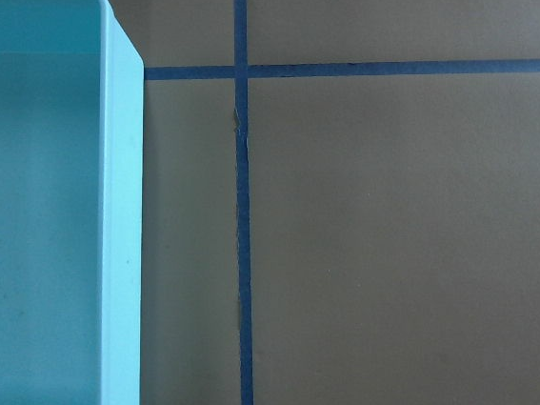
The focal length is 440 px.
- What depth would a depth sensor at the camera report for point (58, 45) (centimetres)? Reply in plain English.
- Along the camera's viewing axis, point (58, 45) is 33.4 centimeters out.
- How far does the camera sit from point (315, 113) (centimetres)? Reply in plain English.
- The camera sees point (315, 113) at a depth of 35.4 centimeters.
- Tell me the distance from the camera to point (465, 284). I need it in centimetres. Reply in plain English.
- As far as I can tell, point (465, 284) is 35.7 centimeters from the camera.
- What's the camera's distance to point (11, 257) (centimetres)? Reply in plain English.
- Point (11, 257) has a depth from the camera of 35.6 centimeters.
